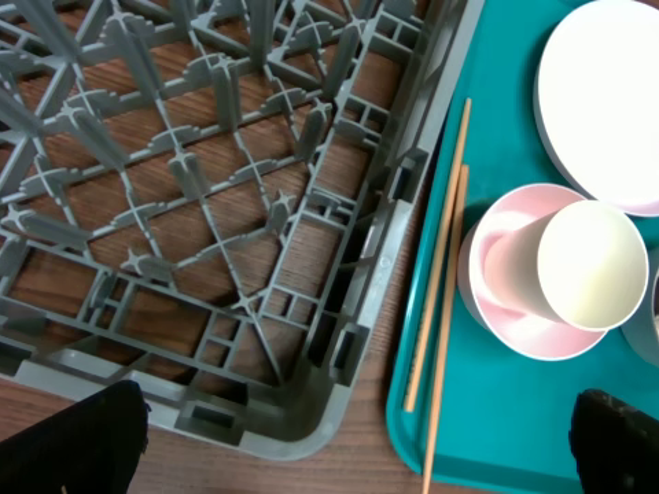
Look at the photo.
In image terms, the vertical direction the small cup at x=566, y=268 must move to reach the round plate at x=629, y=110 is up.
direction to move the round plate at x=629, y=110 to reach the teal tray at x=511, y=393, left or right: left
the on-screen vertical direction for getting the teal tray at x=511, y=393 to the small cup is up
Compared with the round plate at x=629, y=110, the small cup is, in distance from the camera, closer.
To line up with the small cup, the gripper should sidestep right.
